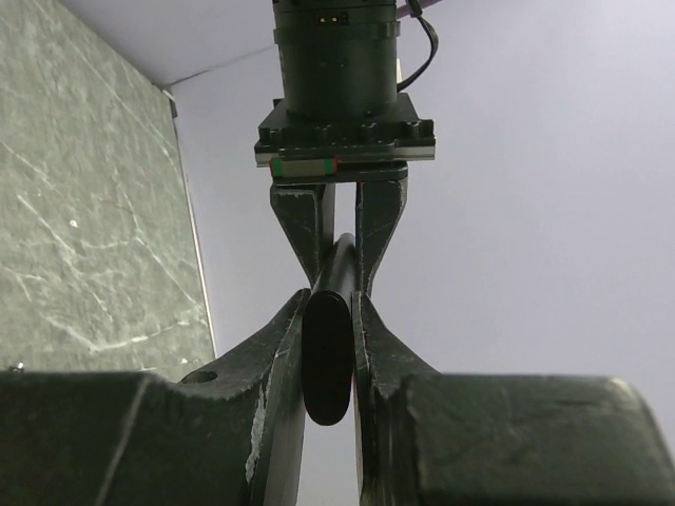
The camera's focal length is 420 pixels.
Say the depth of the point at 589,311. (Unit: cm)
approximately 64.1 centimetres
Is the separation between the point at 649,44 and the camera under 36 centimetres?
nope
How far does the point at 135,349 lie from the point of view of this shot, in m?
approximately 0.521 metres
